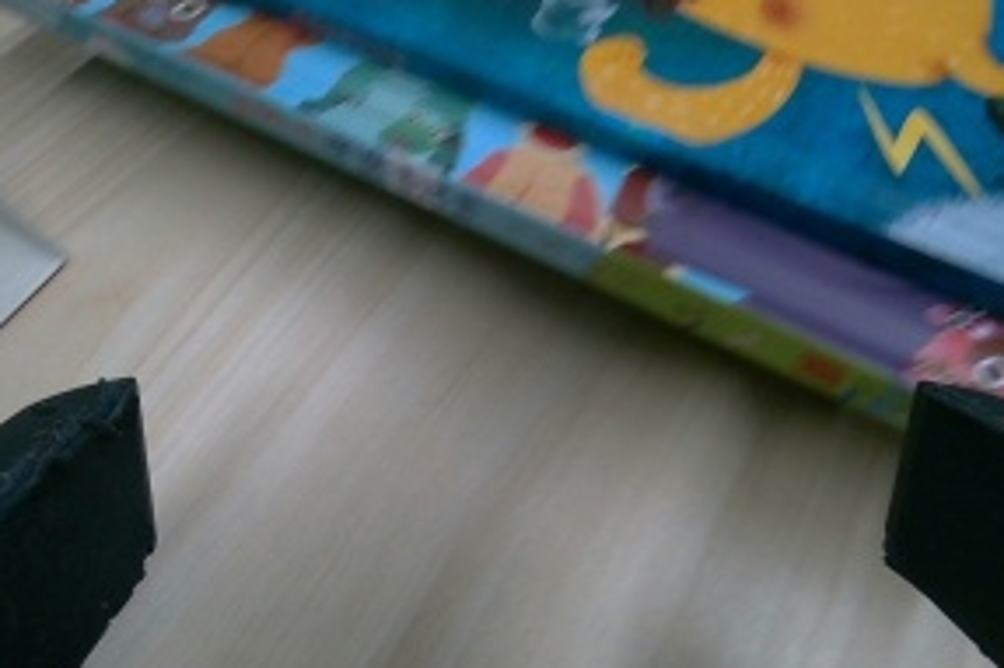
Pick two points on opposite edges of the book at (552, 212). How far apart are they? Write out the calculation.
Real size ≈ 2.4 cm
Edge pixels: (533, 258), (583, 142)
Apparent size = √((583 − 533)² + (258 − 142)²) = 126 px
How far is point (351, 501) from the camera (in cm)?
14.5
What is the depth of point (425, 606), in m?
0.135
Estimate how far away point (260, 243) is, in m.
0.178
